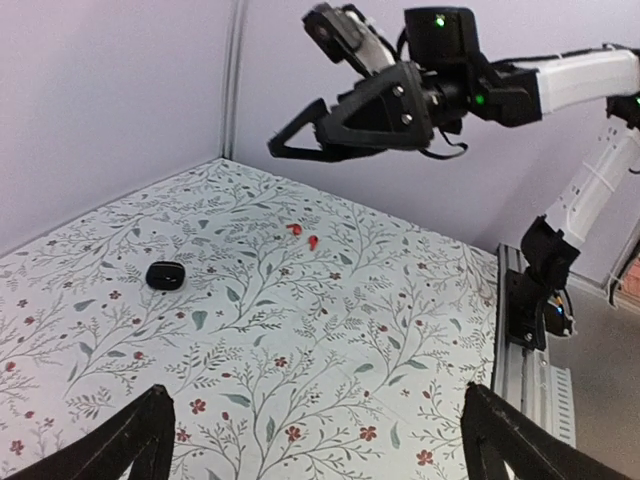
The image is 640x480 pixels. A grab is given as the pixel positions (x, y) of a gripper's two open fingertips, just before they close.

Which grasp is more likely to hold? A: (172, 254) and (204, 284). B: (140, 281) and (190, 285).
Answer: B

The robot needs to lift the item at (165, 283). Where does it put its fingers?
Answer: [[142, 277], [190, 282]]

